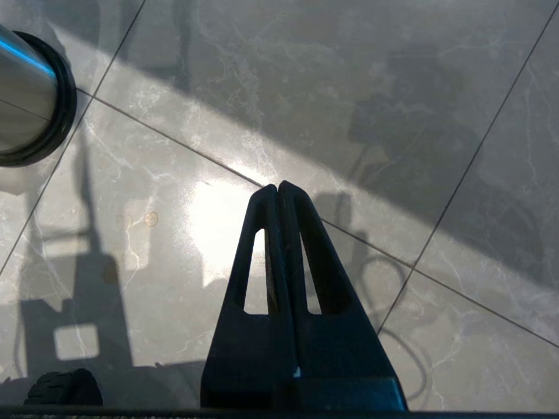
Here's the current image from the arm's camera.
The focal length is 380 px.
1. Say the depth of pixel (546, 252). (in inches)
23.9 in
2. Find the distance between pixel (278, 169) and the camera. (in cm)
59.7 cm
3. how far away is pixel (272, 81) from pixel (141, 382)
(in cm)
53.3 cm
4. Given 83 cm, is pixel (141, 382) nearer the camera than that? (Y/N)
Y
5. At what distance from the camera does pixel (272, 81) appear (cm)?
59.9 cm
